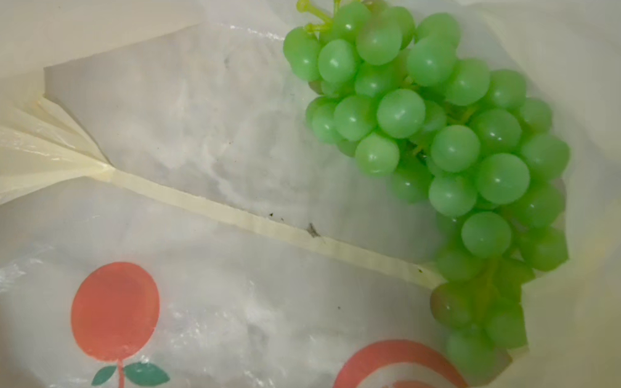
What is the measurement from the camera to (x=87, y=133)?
211 millimetres

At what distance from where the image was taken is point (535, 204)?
18.0 cm

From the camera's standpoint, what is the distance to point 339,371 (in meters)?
0.196

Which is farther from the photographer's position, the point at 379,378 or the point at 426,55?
the point at 379,378

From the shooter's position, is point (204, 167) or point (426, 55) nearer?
point (426, 55)

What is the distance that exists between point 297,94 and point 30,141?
140mm

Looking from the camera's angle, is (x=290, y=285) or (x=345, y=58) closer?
(x=345, y=58)

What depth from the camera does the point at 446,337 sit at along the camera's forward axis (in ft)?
0.666

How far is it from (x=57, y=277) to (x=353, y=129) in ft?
0.528

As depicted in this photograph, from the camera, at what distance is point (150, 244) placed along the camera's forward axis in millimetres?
202

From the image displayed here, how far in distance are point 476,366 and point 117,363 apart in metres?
0.164

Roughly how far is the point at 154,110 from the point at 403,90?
0.426 feet

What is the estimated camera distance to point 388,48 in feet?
0.575

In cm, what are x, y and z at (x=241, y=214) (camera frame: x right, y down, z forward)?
(-3.6, 1.0, 20.9)

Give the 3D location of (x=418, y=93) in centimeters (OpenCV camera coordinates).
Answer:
(4.3, -3.9, 18.1)

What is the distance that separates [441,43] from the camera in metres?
0.177

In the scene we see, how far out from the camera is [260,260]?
204mm

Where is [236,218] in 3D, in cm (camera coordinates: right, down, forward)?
(-3.9, 1.2, 20.8)

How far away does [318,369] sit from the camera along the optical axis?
19.5 centimetres

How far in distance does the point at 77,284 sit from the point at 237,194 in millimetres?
92

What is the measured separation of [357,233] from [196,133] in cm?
9.7
